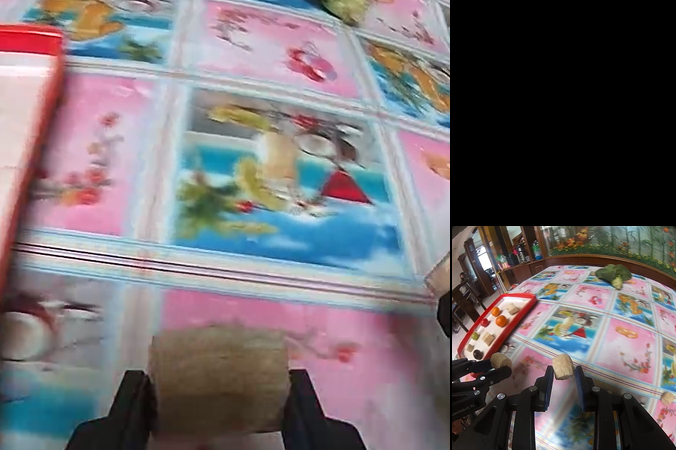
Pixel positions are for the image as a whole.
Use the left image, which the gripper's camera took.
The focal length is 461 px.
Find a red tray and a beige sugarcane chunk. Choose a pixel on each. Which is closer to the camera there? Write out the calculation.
Red tray: pixel (41, 108), depth ~ 20.2 cm
Beige sugarcane chunk: pixel (218, 378), depth ~ 10.2 cm
Comparison: 10.2 < 20.2
Closer to the camera: beige sugarcane chunk
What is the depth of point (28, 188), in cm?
21.0
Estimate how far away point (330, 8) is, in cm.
38.3
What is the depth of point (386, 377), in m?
0.187
